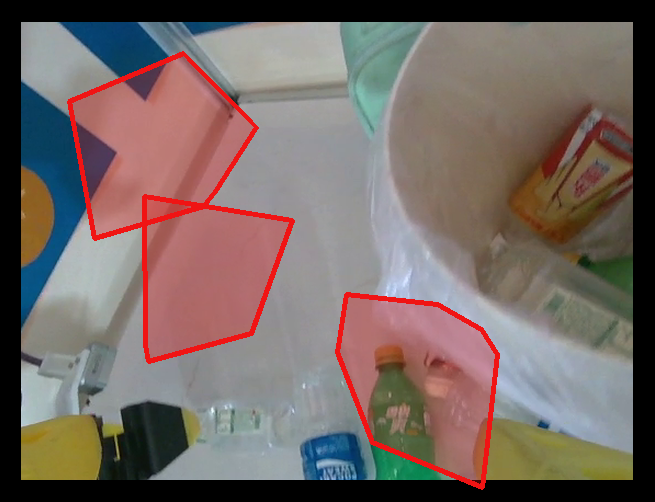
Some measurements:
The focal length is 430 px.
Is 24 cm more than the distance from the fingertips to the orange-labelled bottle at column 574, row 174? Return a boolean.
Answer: False
